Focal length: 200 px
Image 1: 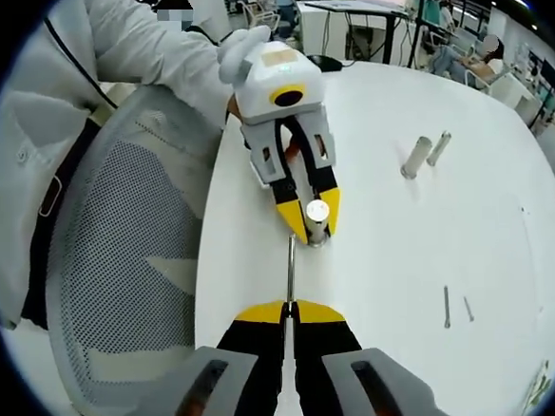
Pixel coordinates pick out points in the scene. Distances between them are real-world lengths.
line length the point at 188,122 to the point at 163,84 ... 8 centimetres.
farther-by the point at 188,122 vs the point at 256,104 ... 14 centimetres.
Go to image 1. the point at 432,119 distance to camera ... 28 centimetres.
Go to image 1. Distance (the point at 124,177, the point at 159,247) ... 10 centimetres.
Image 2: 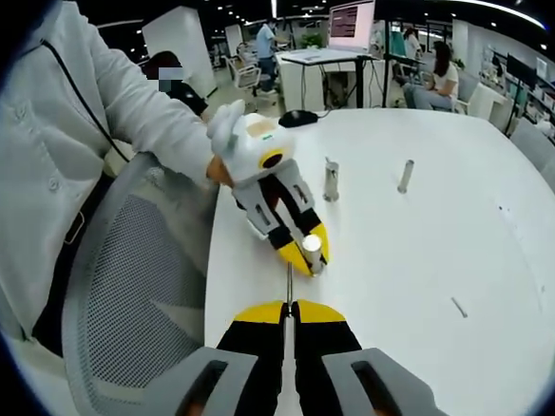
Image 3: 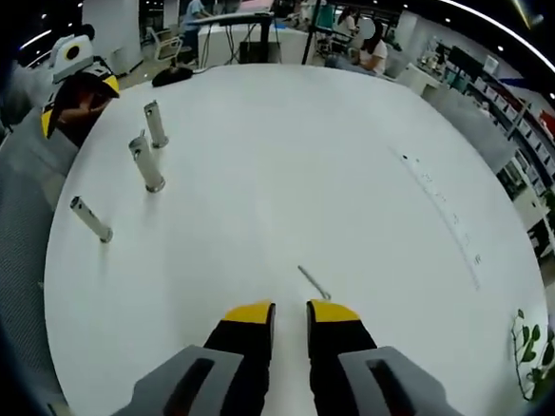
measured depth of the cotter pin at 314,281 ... 16 centimetres.
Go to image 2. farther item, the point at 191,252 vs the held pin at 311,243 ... The point at 191,252.
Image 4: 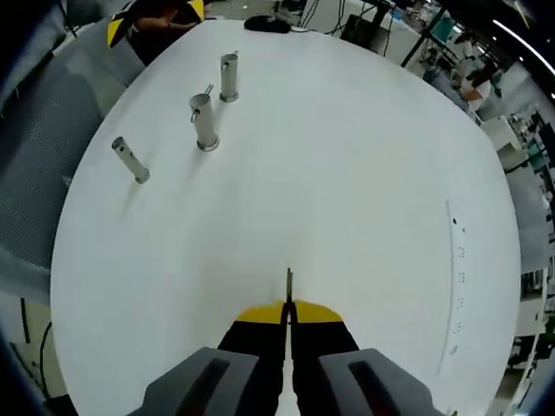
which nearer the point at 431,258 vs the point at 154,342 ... The point at 154,342.
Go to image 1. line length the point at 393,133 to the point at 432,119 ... 13 centimetres.
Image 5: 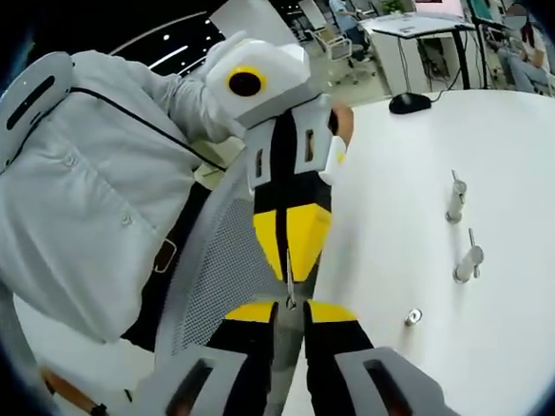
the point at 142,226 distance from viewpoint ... 17 centimetres.
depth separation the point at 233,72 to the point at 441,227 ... 11 centimetres.
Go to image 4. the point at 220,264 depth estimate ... 17 centimetres.
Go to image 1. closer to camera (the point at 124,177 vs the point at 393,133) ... The point at 124,177.
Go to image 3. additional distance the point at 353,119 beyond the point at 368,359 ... 29 centimetres.
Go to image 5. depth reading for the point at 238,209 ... 29 centimetres.
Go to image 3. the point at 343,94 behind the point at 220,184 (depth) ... 21 centimetres.
